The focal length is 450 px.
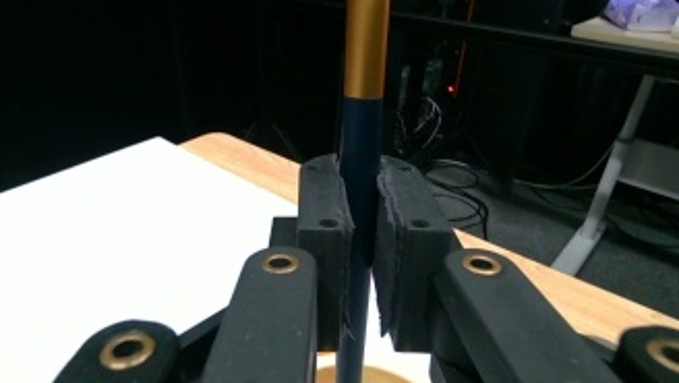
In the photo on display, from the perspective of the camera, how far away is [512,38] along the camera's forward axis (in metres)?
0.983

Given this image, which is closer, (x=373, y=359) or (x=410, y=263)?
(x=410, y=263)

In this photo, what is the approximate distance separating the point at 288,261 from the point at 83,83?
1235 mm

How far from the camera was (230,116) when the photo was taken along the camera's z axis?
1547 millimetres

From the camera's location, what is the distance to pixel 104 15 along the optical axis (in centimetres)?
108.0

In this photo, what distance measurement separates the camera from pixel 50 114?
105.0cm

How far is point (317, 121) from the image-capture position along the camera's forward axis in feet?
5.131

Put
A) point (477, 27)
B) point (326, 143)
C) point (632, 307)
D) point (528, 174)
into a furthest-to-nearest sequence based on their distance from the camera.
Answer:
point (528, 174) > point (326, 143) > point (477, 27) > point (632, 307)

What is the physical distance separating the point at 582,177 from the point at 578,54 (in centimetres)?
102.4

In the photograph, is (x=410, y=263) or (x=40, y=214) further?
(x=40, y=214)

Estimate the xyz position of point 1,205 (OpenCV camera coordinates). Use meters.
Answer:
(-0.353, 0.015, 0.449)

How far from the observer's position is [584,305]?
39.4 centimetres

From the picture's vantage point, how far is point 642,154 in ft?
4.719

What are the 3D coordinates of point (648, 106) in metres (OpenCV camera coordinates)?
(0.937, -0.259, 1.399)

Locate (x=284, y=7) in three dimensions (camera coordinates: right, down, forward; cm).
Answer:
(-16.8, -56.2, 134.5)

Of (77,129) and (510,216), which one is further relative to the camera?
(510,216)

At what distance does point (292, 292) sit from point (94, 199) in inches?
18.64

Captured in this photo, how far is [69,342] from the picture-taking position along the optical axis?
310 mm

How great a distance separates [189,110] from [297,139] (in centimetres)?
41.1

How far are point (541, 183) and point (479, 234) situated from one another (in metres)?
0.452

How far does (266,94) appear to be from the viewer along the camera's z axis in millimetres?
1500

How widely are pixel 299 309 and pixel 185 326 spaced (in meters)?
0.299

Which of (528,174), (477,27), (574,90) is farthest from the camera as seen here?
(528,174)
